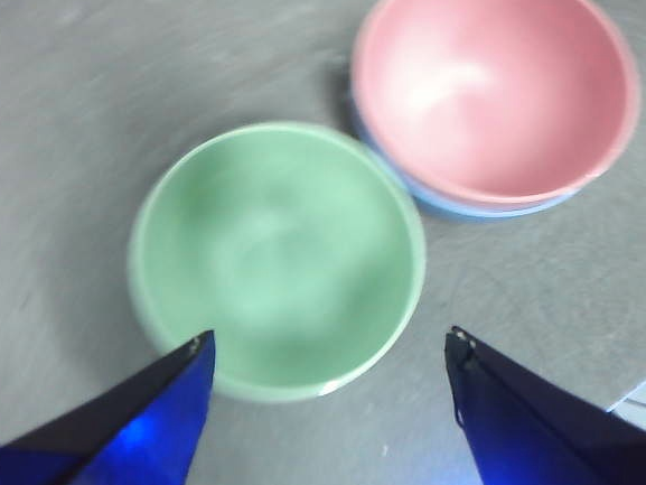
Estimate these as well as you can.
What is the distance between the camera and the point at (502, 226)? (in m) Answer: ~0.351m.
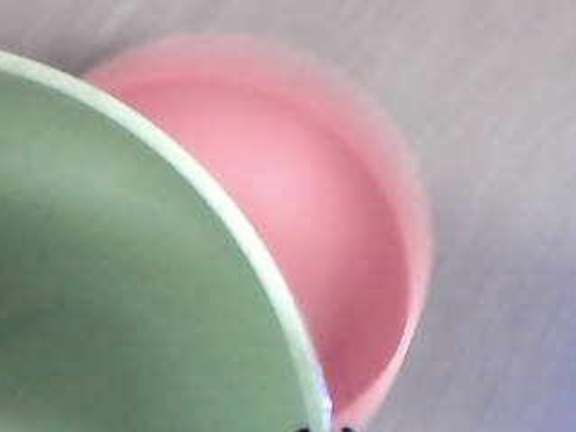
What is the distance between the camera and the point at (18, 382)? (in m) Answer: ~0.169m.
